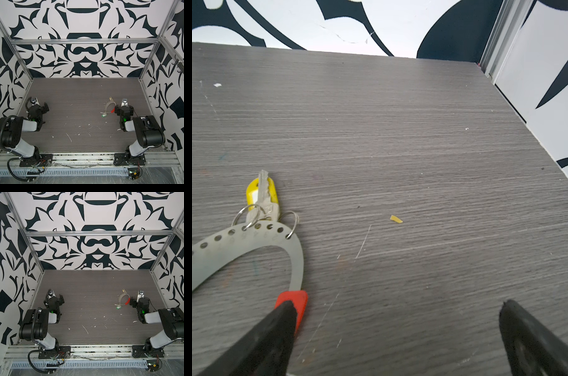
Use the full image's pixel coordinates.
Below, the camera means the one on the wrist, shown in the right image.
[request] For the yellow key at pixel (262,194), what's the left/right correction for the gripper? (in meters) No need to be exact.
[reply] 0.11 m left
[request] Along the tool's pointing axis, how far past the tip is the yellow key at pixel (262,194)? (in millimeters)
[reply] 90 mm
